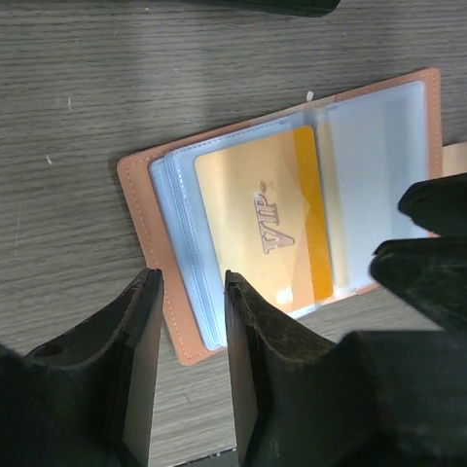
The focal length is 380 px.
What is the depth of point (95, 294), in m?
0.168
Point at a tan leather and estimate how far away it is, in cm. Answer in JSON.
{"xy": [133, 172], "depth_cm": 15.1}
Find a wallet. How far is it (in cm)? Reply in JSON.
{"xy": [362, 182], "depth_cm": 18.3}
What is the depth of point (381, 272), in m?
0.111
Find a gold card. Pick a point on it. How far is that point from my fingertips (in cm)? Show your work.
Where the fingertips would meet: at (191, 282), depth ≈ 14.9 cm
Gold card: at (261, 185), depth ≈ 16.2 cm
Forward = object depth - fingertip depth = 16.2 - 14.9 = 1.3 cm
Right of the fingertips ≈ 2.9 cm
Down from the fingertips ≈ -4.0 cm
Straight-line distance = √(forward² + right² + down²) = √(1.3² + 2.9² + (-4.0)²) = 5.1 cm
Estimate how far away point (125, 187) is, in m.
0.153
